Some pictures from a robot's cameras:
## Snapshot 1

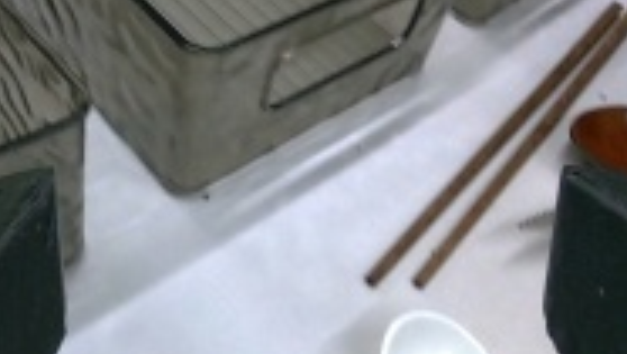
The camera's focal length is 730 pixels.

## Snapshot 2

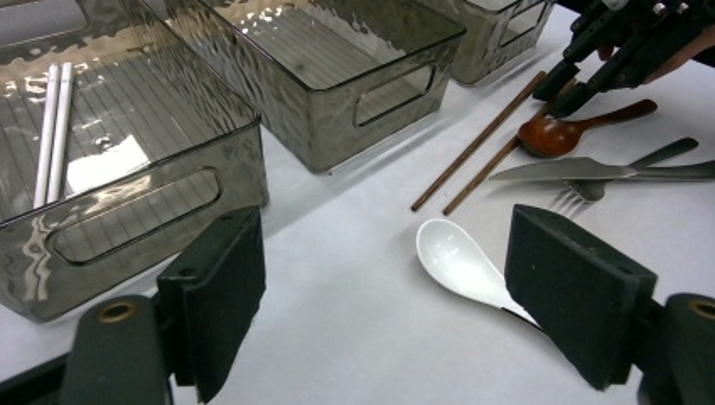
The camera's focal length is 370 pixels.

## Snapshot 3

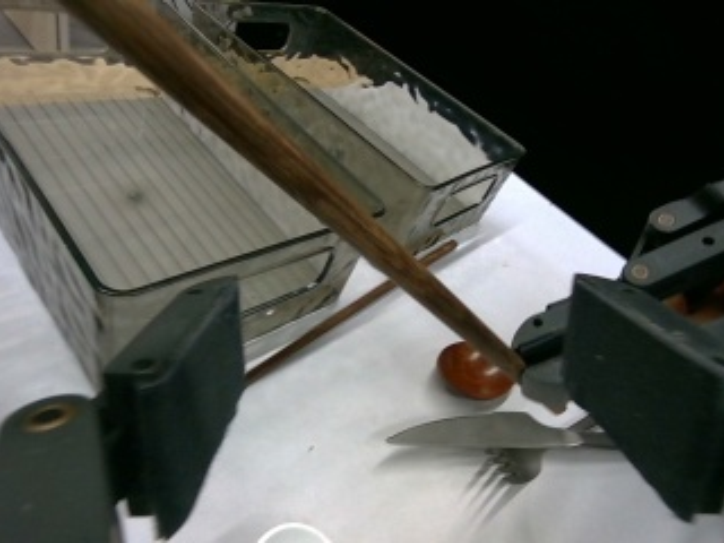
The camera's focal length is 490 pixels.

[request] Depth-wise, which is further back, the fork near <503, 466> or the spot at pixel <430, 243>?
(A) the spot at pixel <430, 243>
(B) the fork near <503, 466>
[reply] A
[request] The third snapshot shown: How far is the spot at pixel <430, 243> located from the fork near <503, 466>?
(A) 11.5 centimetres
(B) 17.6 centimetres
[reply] B
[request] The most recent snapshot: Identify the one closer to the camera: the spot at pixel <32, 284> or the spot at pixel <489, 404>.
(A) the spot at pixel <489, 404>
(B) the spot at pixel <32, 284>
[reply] B
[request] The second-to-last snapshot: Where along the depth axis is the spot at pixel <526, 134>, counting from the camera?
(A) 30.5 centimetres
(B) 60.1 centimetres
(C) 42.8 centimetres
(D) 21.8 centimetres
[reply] A
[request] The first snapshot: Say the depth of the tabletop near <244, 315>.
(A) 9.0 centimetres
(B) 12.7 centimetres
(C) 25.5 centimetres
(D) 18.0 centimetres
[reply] C
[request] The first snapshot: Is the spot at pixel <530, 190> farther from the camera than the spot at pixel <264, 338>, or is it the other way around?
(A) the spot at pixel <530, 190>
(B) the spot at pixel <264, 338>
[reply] A
